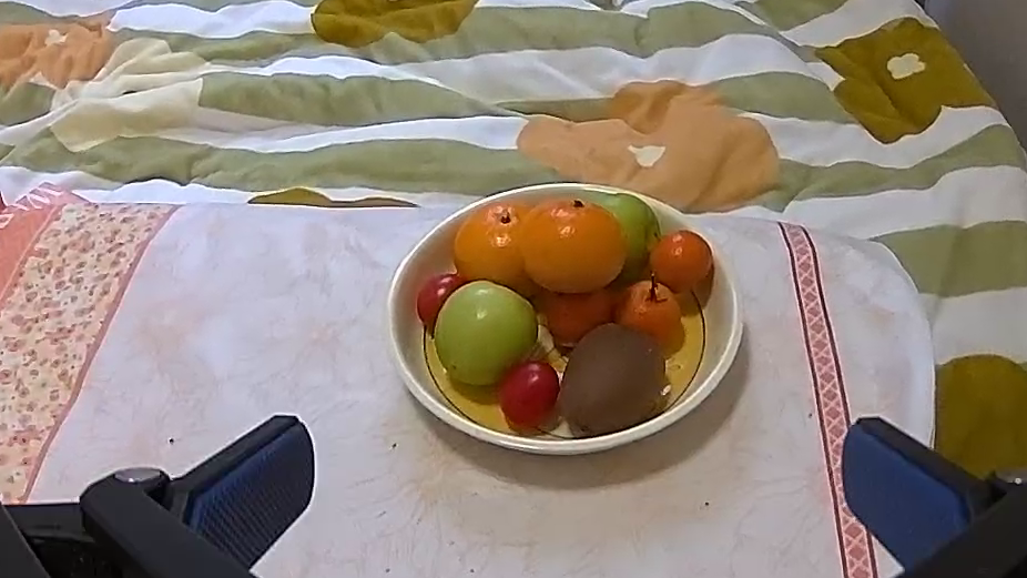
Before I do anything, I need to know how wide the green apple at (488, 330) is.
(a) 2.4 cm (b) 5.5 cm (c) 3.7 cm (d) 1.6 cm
(b)

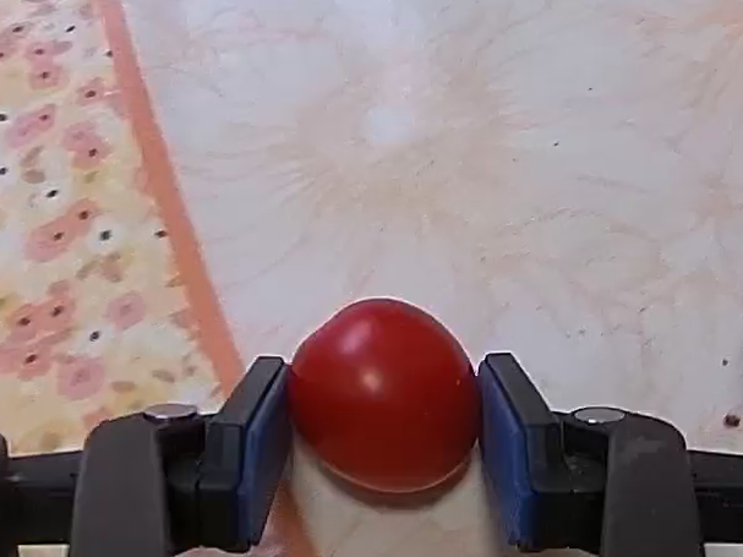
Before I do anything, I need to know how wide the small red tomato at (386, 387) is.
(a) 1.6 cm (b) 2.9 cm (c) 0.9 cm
(b)

